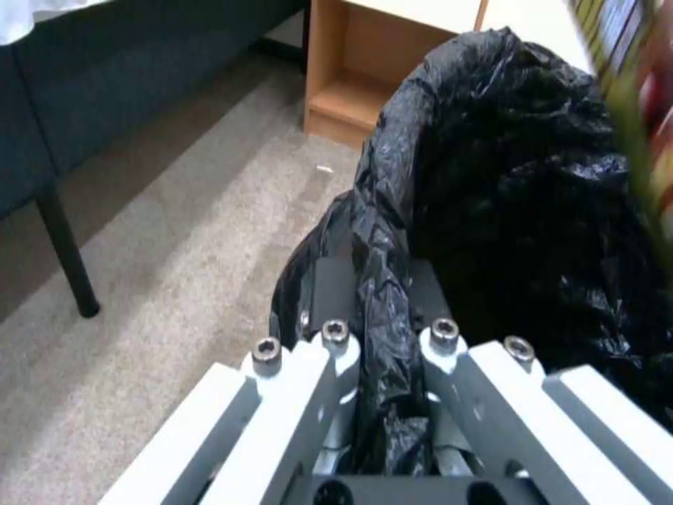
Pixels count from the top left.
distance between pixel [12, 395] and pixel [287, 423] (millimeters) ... 577
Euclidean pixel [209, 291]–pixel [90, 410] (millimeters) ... 211
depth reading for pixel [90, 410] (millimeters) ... 452
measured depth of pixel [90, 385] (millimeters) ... 472
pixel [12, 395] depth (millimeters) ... 448
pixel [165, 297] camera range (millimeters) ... 578
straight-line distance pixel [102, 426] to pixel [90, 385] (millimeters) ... 57
